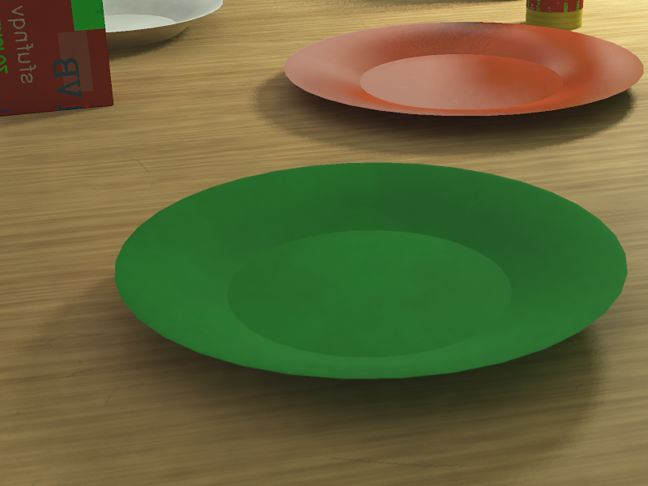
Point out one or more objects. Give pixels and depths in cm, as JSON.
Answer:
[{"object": "plate", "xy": [370, 270], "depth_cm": 48.5}]

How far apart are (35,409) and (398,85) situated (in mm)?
414

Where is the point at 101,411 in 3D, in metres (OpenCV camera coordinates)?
(-0.079, 0.060, 0.395)

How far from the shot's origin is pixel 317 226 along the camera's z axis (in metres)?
0.527

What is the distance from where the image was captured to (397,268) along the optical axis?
0.487 metres

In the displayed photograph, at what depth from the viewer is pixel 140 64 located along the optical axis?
0.830 metres

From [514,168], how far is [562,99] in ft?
0.326

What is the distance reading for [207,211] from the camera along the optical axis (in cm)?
51.8

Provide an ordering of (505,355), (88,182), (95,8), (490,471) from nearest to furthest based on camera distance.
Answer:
(490,471) < (505,355) < (88,182) < (95,8)

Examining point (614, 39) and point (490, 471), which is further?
point (614, 39)

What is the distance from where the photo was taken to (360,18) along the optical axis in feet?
3.114

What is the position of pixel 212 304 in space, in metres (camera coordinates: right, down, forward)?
(-0.045, 0.025, 0.455)

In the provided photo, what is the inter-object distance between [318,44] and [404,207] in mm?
303

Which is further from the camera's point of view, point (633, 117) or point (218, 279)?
point (633, 117)

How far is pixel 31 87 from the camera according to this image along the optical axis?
71.7 centimetres

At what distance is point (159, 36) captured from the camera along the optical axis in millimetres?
880

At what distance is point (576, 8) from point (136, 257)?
21.17 inches

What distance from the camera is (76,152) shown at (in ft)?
2.138
